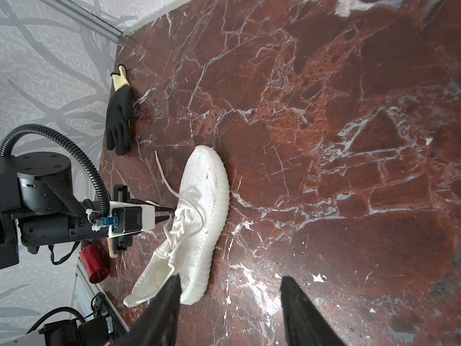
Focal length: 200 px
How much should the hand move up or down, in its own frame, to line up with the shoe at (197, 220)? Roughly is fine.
Move the gripper 11 centimetres down.
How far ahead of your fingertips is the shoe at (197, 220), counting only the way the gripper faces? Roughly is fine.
18 centimetres in the pointing direction.
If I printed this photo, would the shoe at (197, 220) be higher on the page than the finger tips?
Yes.
